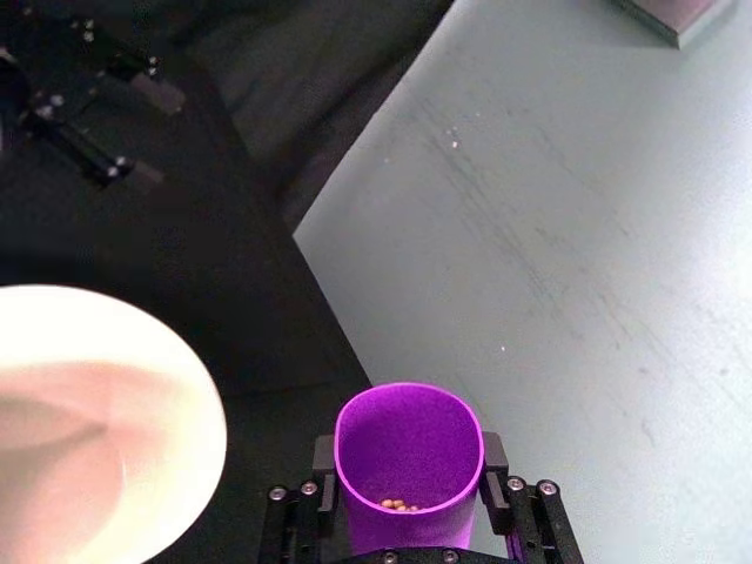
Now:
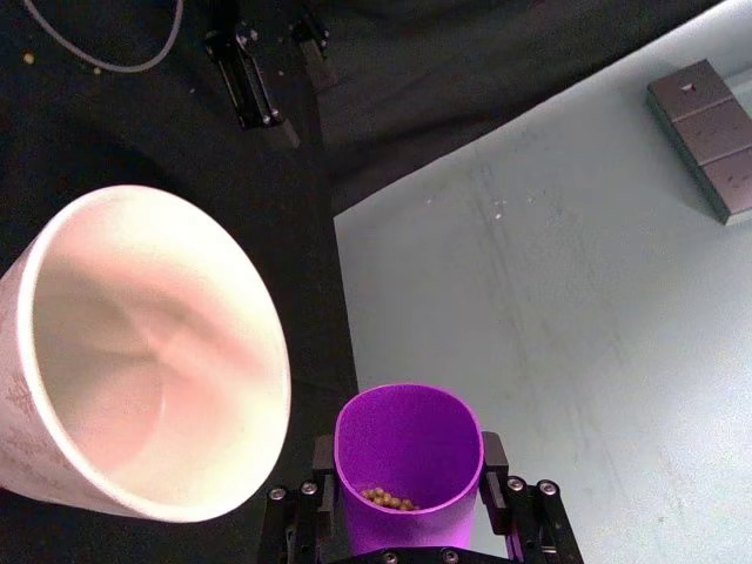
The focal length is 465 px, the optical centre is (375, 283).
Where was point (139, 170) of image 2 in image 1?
[38, 264]
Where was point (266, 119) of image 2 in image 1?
[112, 171]
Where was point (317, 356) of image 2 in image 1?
[304, 357]
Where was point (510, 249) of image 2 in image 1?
[478, 171]
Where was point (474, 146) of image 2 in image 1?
[406, 87]
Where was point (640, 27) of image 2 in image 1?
out of view
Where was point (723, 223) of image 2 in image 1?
[677, 48]
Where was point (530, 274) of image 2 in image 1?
[506, 186]
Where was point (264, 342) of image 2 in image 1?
[188, 375]
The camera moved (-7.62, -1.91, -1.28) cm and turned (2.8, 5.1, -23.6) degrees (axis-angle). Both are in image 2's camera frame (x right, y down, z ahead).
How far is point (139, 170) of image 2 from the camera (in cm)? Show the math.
In image 1: (38, 264)
Lens distortion: small
Without the rotation = (38, 264) rotated by (-2.8, -5.1, 23.6) degrees = (9, 135)
Disparity in x = 9 - 139 = -130 px
Pixels from centre = 9 - 375 = -366 px
Depth = (focal length × move right - pixels from centre × move ahead) / disparity = (465 × (-7.62) - (-366) × (-1.28)) / (-130) = (-3543.3 - 468.48) / (-130) = -4011.78 / (-130) = 30.9 cm
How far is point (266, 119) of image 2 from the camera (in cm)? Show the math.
In image 1: (112, 171)
Lens distortion: small
Without the rotation = (112, 171) rotated by (-2.8, -5.1, 23.6) degrees = (127, 82)
Disparity in x = 127 - 266 = -139 px
Pixels from centre = 127 - 375 = -248 px
Depth = (focal length × move right - pixels from centre × move ahead) / disparity = (465 × (-7.62) - (-248) × (-1.28)) / (-139) = (-3543.3 - 317.44) / (-139) = -3860.74 / (-139) = 27.8 cm
